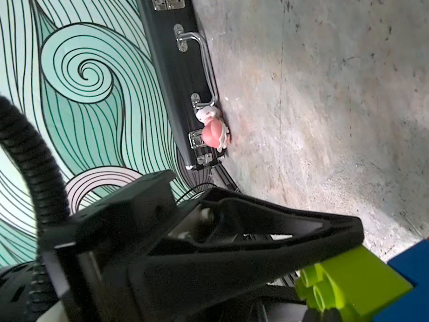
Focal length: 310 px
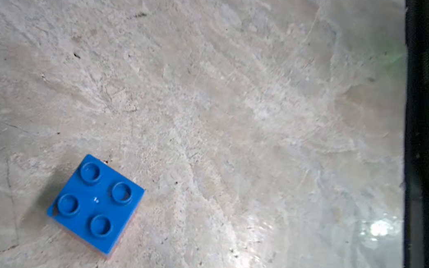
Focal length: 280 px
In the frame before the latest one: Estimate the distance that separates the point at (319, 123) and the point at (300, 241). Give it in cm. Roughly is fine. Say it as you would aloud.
Ten centimetres.
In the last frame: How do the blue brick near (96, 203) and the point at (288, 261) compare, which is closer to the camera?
The blue brick near (96, 203).
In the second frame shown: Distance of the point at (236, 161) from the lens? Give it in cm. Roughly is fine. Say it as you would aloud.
Nineteen centimetres.
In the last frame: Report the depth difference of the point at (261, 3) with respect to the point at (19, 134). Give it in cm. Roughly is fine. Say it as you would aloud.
Twelve centimetres.
